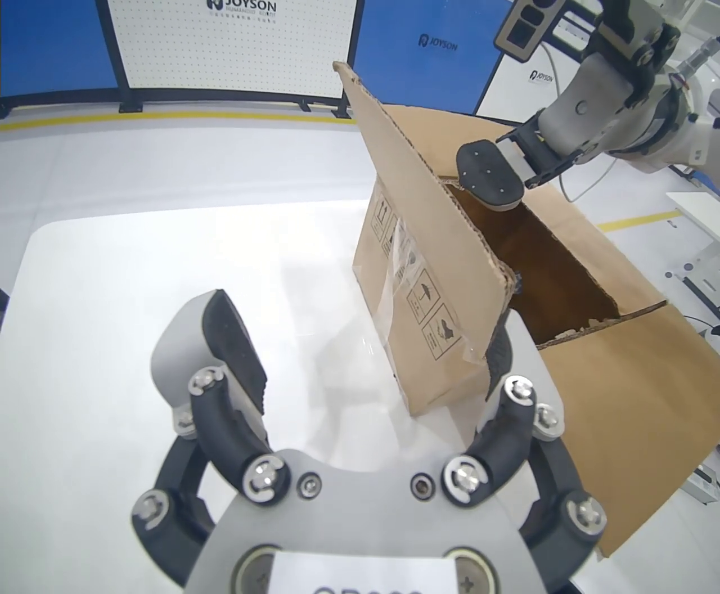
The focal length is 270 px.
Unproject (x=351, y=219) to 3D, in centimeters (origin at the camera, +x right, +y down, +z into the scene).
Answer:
(-2.8, -14.5, 49.8)

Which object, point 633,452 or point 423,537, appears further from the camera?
point 633,452

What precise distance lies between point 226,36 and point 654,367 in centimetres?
239.6

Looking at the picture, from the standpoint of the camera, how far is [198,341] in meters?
0.081

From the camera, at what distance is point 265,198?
4.564ft

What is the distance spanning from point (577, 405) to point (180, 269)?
0.453m

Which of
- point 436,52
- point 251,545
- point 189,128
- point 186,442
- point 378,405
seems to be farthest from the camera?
point 436,52

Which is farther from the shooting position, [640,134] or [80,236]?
[80,236]

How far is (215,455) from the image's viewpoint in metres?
0.065

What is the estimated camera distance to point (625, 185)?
3107 mm

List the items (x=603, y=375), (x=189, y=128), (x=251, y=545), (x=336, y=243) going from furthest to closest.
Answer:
(x=189, y=128), (x=336, y=243), (x=603, y=375), (x=251, y=545)

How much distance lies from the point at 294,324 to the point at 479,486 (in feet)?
1.026

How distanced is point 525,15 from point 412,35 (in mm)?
2478

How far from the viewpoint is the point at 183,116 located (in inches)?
65.70

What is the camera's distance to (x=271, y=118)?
1905 millimetres

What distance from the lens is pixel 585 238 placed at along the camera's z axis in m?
0.326

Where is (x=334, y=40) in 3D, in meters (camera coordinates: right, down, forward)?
(-0.227, -1.782, 1.770)

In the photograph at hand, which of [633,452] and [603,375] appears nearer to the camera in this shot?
[633,452]

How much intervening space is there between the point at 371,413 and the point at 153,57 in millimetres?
2335

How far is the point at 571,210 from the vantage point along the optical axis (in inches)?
14.35

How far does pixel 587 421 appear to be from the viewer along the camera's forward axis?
0.179 meters

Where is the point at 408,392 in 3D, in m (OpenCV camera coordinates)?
(0.049, 0.112, 0.314)

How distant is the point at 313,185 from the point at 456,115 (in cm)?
129.7
